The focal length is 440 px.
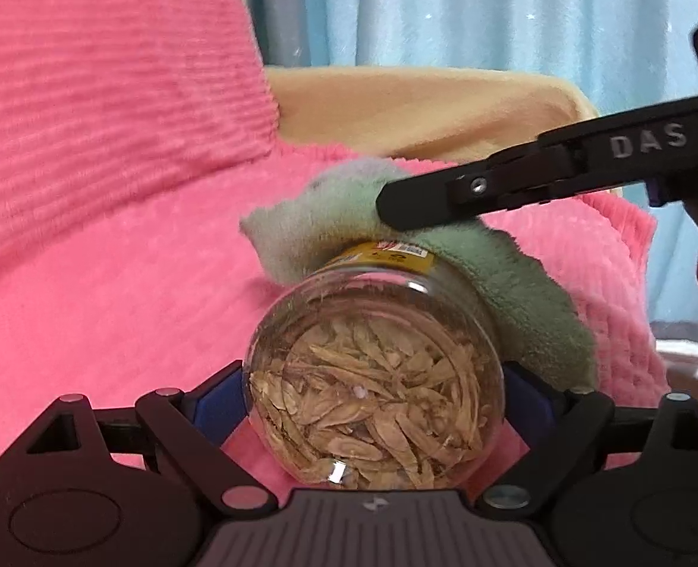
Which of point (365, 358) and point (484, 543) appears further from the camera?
point (365, 358)

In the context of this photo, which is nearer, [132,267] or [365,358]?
[365,358]

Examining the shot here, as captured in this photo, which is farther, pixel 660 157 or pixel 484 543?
pixel 660 157

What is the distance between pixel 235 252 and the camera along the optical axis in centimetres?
37.7

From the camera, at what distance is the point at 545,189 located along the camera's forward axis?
4.76 inches

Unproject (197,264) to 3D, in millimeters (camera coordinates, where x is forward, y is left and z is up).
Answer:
(360, 128, 15)

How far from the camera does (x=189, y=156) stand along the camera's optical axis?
0.567 metres

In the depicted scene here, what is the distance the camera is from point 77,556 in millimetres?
44

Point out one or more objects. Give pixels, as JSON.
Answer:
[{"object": "green cloth", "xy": [520, 292]}]

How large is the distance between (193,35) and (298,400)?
606 millimetres

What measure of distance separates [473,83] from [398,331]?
63.2 cm

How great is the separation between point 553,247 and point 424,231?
29.5cm

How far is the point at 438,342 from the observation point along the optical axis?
11.2cm

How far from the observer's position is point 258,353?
0.404 ft

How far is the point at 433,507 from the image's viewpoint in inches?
2.33

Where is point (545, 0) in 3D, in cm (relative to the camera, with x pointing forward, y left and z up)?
(60.1, -33.6, 49.1)

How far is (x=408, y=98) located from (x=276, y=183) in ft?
0.909

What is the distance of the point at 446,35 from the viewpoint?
26.06 inches
